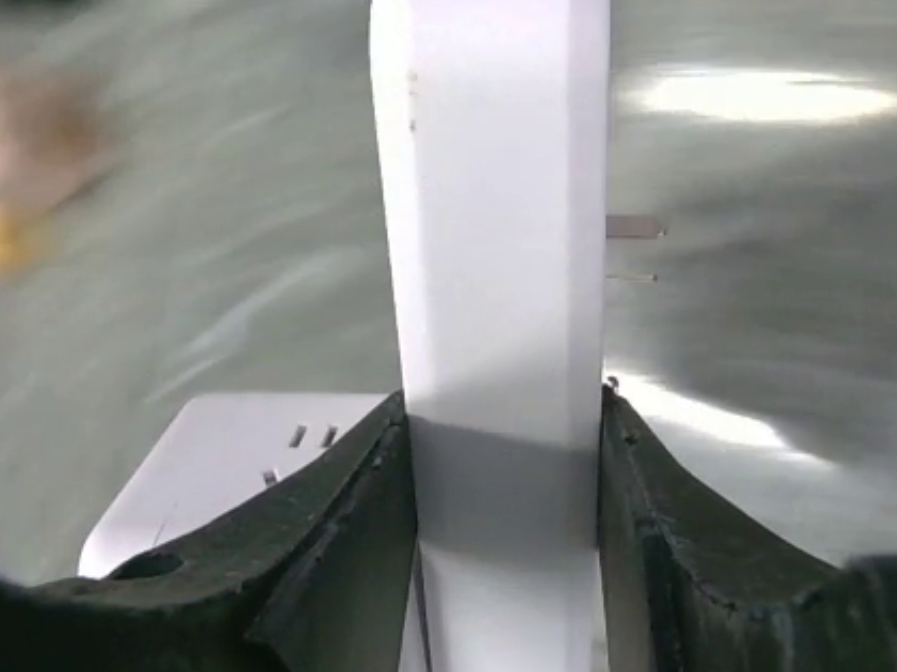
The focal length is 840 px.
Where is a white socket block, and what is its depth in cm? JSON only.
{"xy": [489, 39], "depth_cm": 10.1}
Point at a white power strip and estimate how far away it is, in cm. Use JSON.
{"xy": [227, 446], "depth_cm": 16.2}
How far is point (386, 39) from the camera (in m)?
0.103
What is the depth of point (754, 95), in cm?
25.0
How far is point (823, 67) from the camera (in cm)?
23.8
